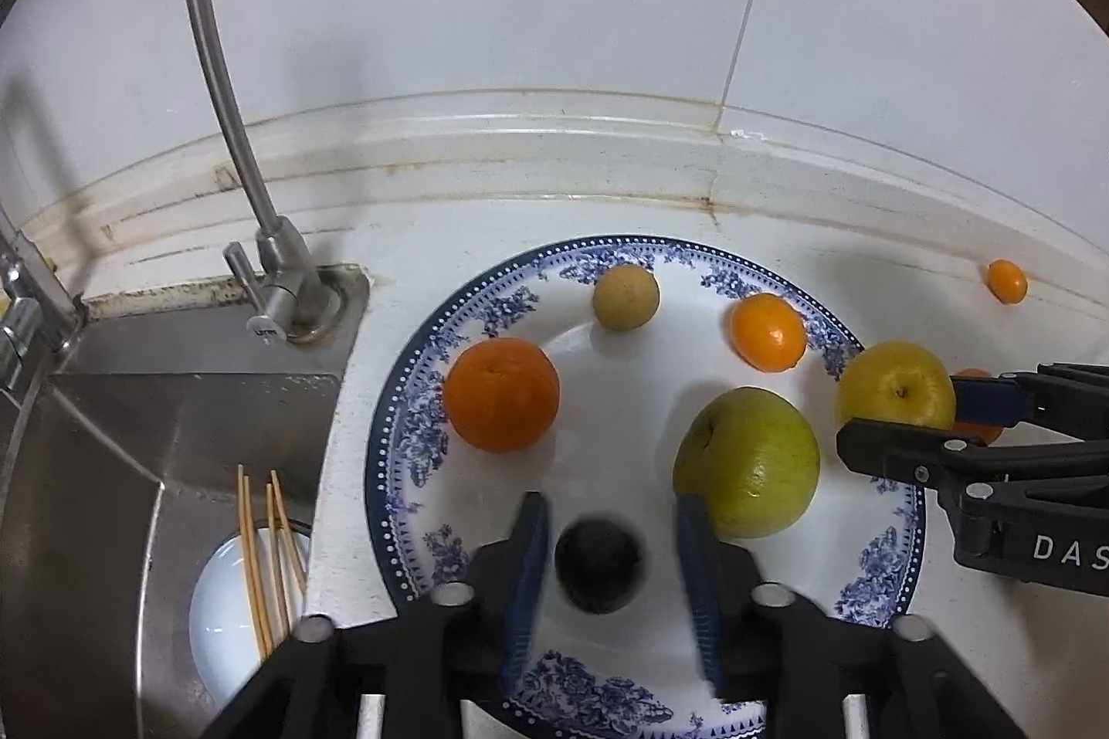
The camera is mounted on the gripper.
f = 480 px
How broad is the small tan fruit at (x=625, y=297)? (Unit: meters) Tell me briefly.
Something like 0.028 m.
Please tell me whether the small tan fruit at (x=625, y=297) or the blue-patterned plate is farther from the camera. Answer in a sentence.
The farther one is the small tan fruit.
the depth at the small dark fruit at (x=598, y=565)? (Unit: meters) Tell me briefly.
Estimated at 0.100 m.
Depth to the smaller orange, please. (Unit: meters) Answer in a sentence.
The camera is 0.185 m from the smaller orange.
